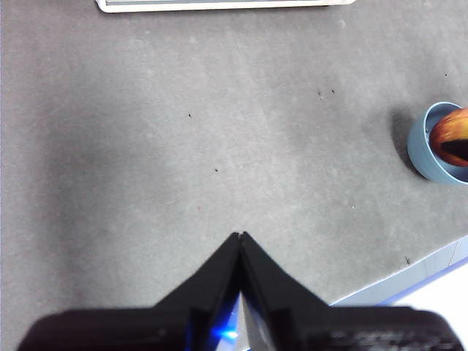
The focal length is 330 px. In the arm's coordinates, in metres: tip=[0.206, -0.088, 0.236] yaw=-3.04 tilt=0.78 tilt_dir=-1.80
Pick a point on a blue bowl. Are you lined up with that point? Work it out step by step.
Blue bowl: at (436, 170)
Going straight down, the gripper lands at: (169, 287)
Offset right in the image ≈ 0.329 m
Offset up in the image ≈ 0.149 m
Image right, in the arm's axes = (cos(yaw), sin(yaw)) = (cos(-3.04), sin(-3.04)) = (-0.995, -0.101)
Image up, in the arm's axes = (-sin(yaw), cos(yaw)) = (0.101, -0.995)
Move = offset right · image right + offset up · image up = 0.329 · (-0.995, -0.101) + 0.149 · (0.101, -0.995) = (-0.312, -0.181) m
New position = tip + move = (0.206, -0.088) + (-0.312, -0.181) = (-0.106, -0.269) m
Length of the move = √((-0.312)² + (-0.181)²) = 0.361 m
Lined up (within 0.02 m)? 0.361 ≥ 0.02, so no
